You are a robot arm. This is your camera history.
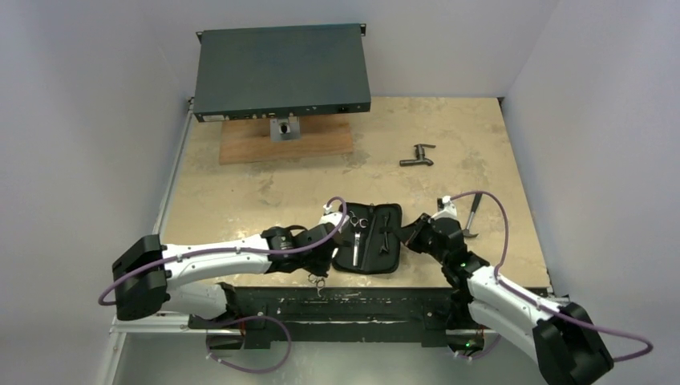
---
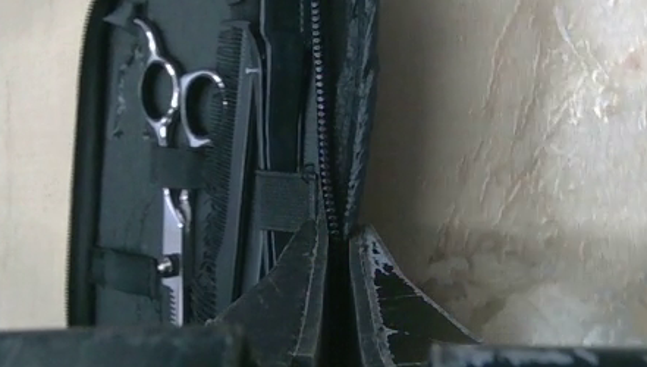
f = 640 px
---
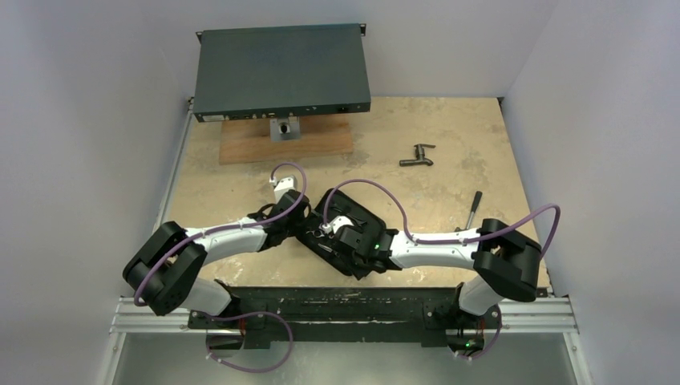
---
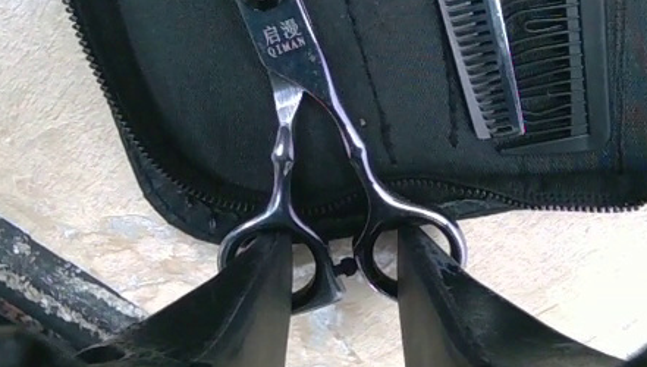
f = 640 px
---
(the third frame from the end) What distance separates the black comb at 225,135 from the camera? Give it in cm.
about 21.7 centimeters
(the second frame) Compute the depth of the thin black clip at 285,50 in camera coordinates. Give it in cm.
about 18.4 centimeters
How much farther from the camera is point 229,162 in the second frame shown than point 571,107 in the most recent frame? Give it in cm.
8.5 centimeters
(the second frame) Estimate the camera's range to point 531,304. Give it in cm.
about 15.8 centimeters
